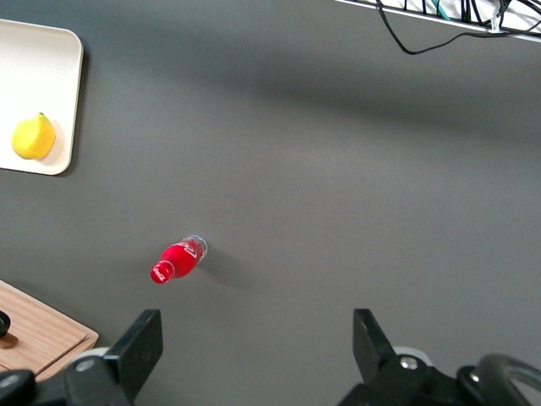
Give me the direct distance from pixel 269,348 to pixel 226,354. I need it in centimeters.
As the crow flies, pixel 269,348 to pixel 226,354 is 8.9 cm.
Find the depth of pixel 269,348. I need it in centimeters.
Measured from the camera, pixel 269,348 is 68.2 cm away.
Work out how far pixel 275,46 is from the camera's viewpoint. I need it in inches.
The camera is separated from pixel 275,46 by 24.4 in.
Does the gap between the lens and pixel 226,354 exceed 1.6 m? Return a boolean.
false
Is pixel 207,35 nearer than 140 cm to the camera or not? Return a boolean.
true
